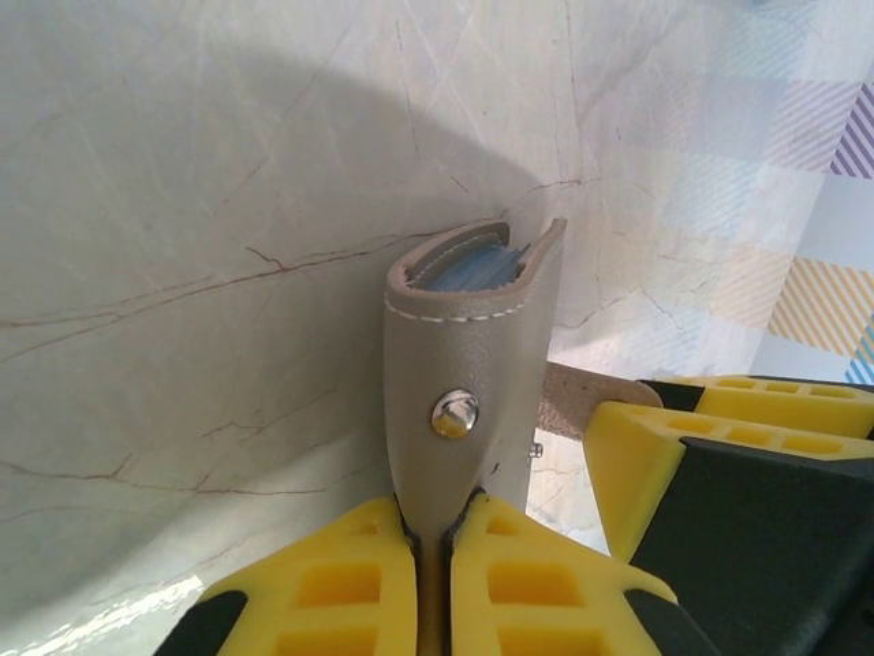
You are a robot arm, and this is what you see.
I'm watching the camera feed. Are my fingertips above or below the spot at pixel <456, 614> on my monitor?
Above.

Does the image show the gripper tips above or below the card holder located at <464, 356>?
Below.

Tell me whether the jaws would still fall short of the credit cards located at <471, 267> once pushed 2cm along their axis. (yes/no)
Yes.

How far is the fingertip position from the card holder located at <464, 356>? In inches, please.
About 1.6in.

